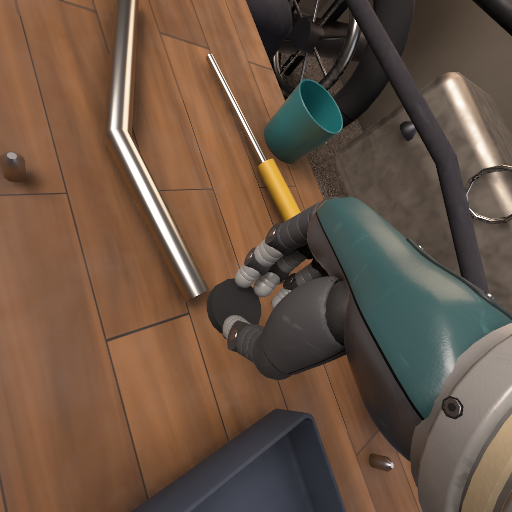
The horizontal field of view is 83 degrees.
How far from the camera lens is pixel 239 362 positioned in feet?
1.040

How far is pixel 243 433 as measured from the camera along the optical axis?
0.871ft

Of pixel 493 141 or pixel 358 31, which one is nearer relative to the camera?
pixel 493 141

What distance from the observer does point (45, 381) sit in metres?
0.219

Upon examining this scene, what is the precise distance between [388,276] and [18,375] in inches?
10.26

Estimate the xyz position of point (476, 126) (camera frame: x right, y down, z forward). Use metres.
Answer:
(0.769, -0.452, 1.011)

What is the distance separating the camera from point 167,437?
255mm

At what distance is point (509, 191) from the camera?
97.8 cm

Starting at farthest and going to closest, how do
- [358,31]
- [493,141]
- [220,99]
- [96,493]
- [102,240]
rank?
[358,31] > [493,141] > [220,99] > [102,240] > [96,493]

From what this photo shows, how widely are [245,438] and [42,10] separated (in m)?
0.481

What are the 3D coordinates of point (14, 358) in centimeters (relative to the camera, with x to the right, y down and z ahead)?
(-17.8, 7.5, 21.3)

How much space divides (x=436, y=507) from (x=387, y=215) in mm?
1361

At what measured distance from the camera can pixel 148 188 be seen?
288 mm

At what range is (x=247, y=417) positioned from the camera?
303 millimetres

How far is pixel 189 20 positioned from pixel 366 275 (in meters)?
0.532

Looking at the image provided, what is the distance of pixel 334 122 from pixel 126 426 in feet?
1.535

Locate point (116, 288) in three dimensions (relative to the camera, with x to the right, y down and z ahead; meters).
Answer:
(-0.129, 0.030, 0.268)

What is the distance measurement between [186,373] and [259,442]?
91 millimetres

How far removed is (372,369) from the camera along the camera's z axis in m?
0.075

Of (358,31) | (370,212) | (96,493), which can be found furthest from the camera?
(358,31)

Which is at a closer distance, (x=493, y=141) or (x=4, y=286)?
(x=4, y=286)

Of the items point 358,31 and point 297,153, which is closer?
point 297,153

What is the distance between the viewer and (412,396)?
2.56 inches
